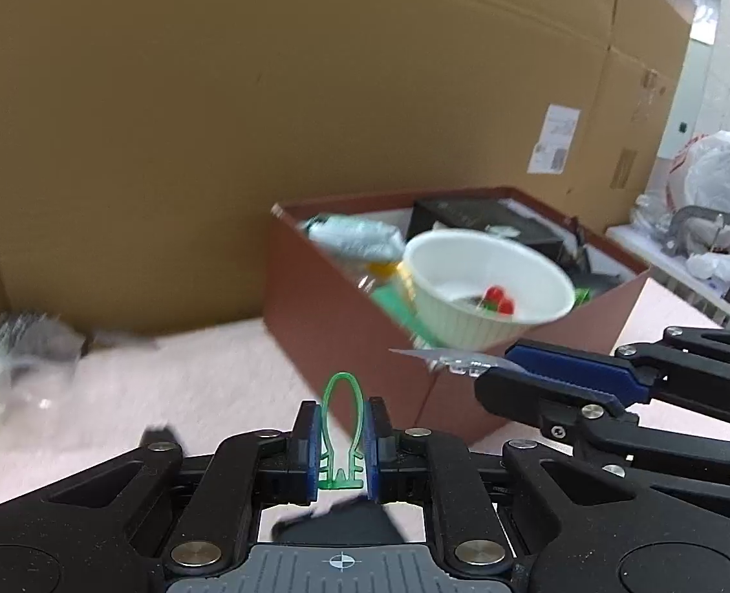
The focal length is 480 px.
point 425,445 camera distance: 4.0 inches.
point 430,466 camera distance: 3.7 inches.
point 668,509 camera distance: 2.5 inches.
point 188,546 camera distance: 2.4 inches.
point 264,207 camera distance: 15.4 inches.
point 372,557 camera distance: 2.5 inches.
